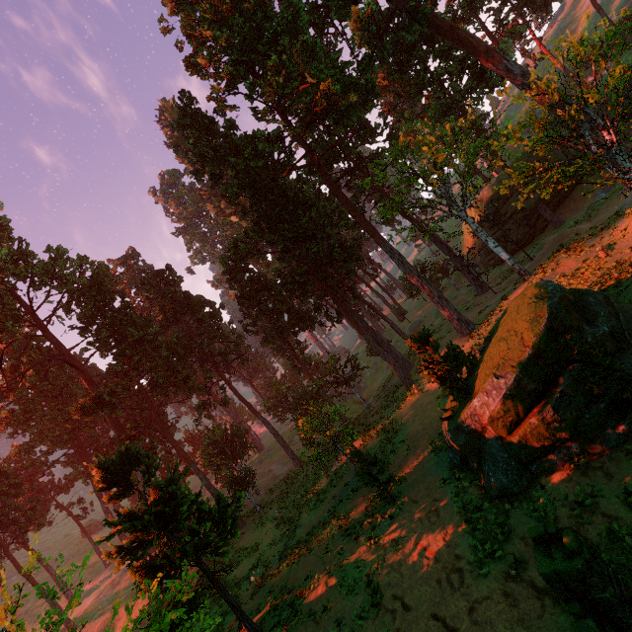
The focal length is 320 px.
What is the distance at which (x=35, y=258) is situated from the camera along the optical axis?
36719 millimetres

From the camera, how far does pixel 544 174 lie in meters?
14.1

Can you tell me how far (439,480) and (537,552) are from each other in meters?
8.17

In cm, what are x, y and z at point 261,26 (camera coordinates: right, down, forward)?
(-425, -2246, 2448)

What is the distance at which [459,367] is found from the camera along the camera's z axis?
48.3 feet

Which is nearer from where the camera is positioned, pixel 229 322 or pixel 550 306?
pixel 550 306

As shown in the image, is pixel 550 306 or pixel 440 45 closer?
pixel 550 306

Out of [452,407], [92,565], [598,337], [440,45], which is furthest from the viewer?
[92,565]

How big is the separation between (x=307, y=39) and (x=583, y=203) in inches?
1210

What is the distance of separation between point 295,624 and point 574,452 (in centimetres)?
1397

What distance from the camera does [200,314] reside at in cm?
3891

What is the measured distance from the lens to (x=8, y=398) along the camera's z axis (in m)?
40.6

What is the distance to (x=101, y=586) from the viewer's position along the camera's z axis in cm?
4228

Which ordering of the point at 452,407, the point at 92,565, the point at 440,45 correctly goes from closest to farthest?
the point at 452,407 < the point at 440,45 < the point at 92,565

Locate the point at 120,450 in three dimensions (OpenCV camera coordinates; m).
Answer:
(-9.50, 6.57, 15.39)

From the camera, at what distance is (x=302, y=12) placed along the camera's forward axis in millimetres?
23656

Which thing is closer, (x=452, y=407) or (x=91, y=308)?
(x=452, y=407)

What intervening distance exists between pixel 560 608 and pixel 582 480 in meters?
3.81

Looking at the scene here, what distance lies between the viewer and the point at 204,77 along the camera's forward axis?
26.9 m

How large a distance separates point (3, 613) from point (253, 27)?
32.0 metres

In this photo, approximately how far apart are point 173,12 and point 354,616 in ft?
141

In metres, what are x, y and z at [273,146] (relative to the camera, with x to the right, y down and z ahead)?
(-3.98, -15.70, 29.30)

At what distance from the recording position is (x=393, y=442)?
22219 mm
